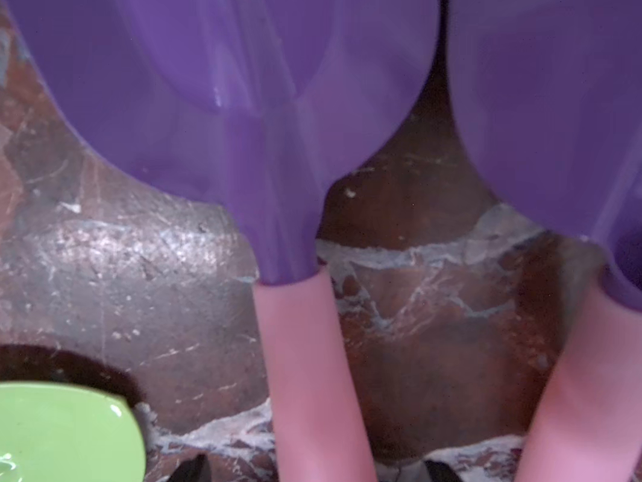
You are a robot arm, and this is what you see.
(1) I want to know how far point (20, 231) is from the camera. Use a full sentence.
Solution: The distance between the lens and point (20, 231) is 9.9 centimetres.
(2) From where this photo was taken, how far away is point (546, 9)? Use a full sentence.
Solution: The depth of point (546, 9) is 6.4 centimetres.
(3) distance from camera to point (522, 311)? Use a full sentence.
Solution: Measured from the camera, point (522, 311) is 11.2 centimetres away.
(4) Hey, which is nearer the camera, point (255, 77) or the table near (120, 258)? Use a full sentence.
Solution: Looking at point (255, 77) and the table near (120, 258), what sits nearer the lens is point (255, 77).
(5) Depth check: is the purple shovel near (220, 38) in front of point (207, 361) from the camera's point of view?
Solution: Yep
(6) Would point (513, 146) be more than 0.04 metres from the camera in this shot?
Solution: Yep
